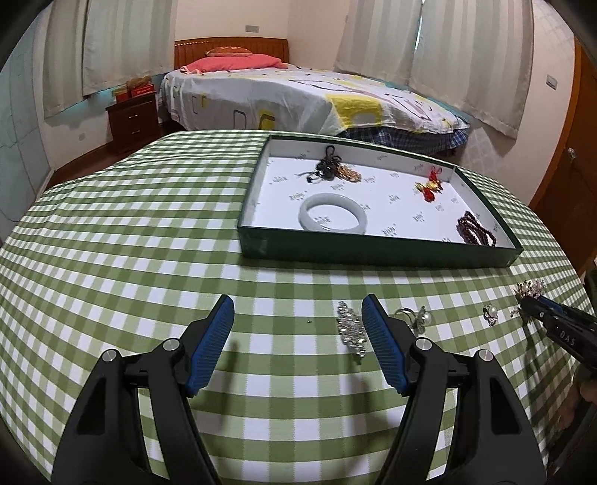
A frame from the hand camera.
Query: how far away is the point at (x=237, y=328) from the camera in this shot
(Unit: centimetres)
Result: Approximately 14.5 cm.
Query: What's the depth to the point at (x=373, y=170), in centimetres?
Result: Approximately 33.2 cm.
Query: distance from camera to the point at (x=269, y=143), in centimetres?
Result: Approximately 31.5 cm.
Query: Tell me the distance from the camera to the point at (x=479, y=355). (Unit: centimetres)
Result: Approximately 6.0 cm.
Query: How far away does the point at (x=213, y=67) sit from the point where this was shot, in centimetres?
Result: Approximately 140.4 cm.
